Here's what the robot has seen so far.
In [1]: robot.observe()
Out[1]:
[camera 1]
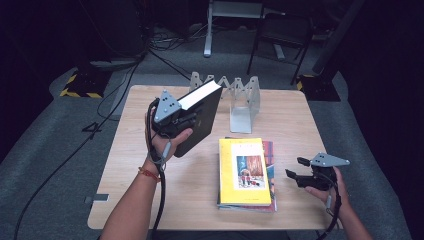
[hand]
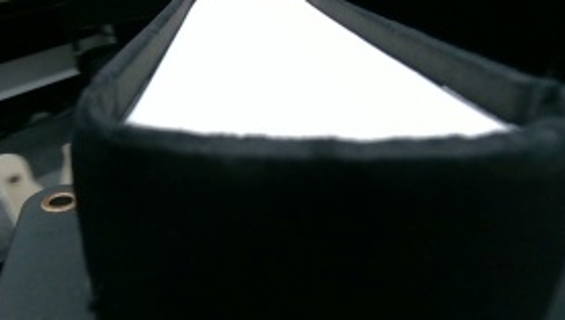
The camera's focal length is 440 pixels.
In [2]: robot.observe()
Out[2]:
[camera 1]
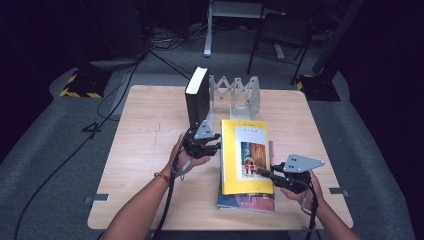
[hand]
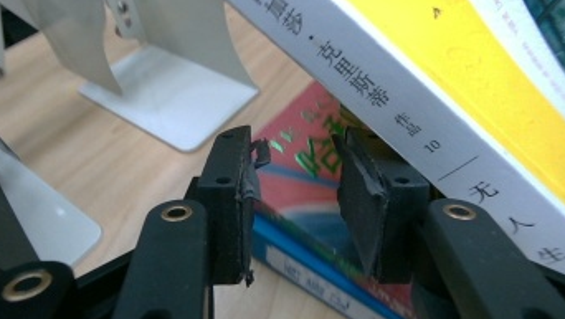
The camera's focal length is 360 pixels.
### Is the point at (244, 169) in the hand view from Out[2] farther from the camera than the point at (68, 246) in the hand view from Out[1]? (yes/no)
yes

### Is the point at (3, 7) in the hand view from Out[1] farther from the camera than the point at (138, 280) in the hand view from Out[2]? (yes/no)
yes

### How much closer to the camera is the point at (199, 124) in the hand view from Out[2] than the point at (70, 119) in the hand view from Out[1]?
1.76 metres

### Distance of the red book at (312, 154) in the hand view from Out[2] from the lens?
0.18 metres

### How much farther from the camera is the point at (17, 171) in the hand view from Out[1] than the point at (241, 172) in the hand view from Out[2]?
0.21 metres

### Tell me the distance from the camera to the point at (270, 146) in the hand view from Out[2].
0.19 metres

